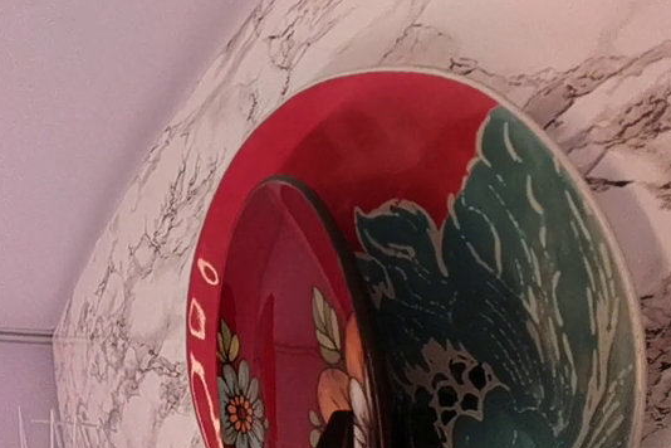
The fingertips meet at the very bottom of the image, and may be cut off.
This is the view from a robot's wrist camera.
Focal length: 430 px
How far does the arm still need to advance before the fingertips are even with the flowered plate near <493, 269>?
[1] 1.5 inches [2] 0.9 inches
[1]
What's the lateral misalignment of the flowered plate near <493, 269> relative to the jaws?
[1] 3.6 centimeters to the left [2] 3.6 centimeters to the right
[2]
